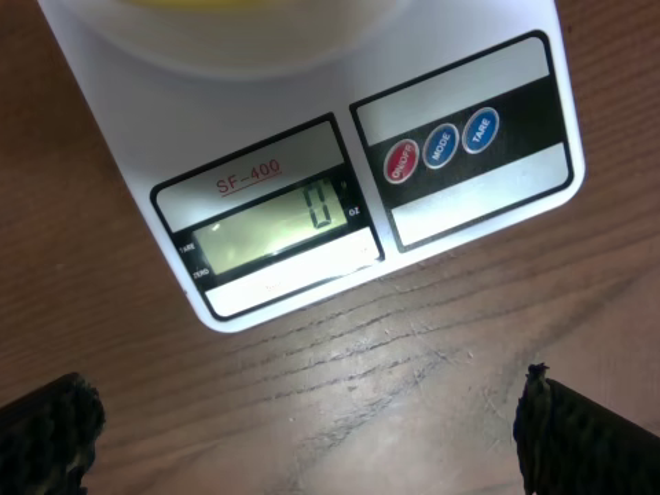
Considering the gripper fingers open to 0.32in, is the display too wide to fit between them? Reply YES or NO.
YES.
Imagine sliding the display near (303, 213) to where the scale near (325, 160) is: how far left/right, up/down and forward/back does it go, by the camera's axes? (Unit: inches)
Right by 0.3in, up by 0.7in and back by 0.2in.
